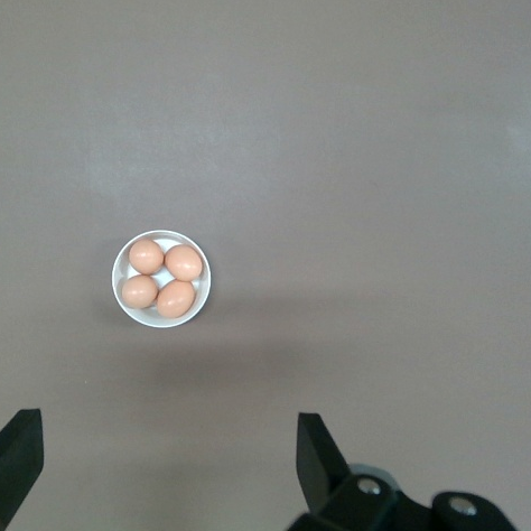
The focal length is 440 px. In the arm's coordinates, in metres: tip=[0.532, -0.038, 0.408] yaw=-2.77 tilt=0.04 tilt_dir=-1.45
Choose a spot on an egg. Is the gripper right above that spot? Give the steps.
Egg: at (175, 298)
Where the gripper would land: (187, 289)
Offset right in the image ≈ -0.015 m
Offset up in the image ≈ -0.010 m
Image right, in the arm's axes = (cos(yaw), sin(yaw)) = (cos(-2.77), sin(-2.77)) = (-0.932, -0.363)
Image up, in the arm's axes = (-sin(yaw), cos(yaw)) = (0.363, -0.932)
Move = offset right × image right + offset up × image up = -0.015 × (-0.932, -0.363) + (-0.010) × (0.363, -0.932) = (0.010, 0.015) m
Goal = tip + move = (0.532, -0.038) + (0.010, 0.015) = (0.542, -0.023) m
Distance to move = √(0.010² + 0.015²) = 0.018 m
Lined up (within 0.02 m)? 0.018 < 0.02, so yes
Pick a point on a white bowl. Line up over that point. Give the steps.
White bowl: at (166, 239)
Where the gripper would land: (187, 289)
Offset right in the image ≈ -0.027 m
Offset up in the image ≈ 0.060 m
Image right, in the arm's axes = (cos(yaw), sin(yaw)) = (cos(-2.77), sin(-2.77)) = (-0.932, -0.363)
Image up, in the arm's axes = (-sin(yaw), cos(yaw)) = (0.363, -0.932)
Move = offset right × image right + offset up × image up = -0.027 × (-0.932, -0.363) + 0.060 × (0.363, -0.932) = (0.047, -0.046) m
Goal = tip + move = (0.532, -0.038) + (0.047, -0.046) = (0.579, -0.084) m
Distance to move = √(0.047² + (-0.046)²) = 0.066 m
Lined up to begin with (within 0.02 m)? 0.066 ≥ 0.02, so no
